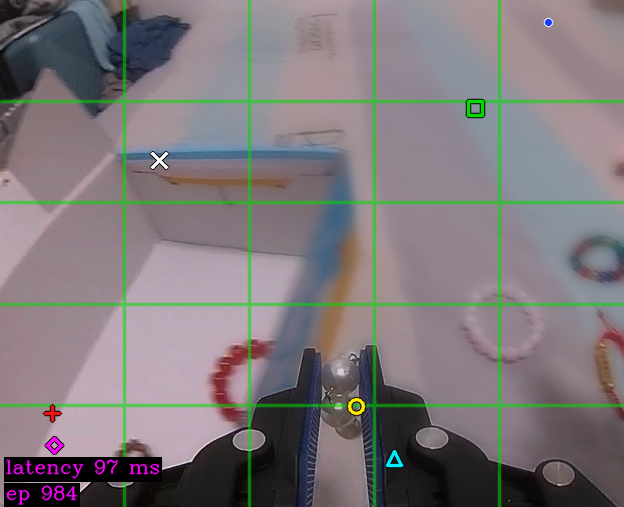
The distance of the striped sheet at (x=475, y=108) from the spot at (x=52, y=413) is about 67.7cm.
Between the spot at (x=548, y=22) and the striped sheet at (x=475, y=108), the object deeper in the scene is the spot at (x=548, y=22).
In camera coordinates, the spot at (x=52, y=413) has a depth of 29.2cm.
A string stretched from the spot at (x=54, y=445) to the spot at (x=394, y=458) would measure 33.8cm.
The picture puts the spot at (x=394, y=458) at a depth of 7.4cm.
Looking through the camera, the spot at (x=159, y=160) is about 34.5cm away.
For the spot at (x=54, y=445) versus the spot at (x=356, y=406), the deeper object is the spot at (x=54, y=445).
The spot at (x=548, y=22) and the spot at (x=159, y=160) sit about 106.8cm from each other.
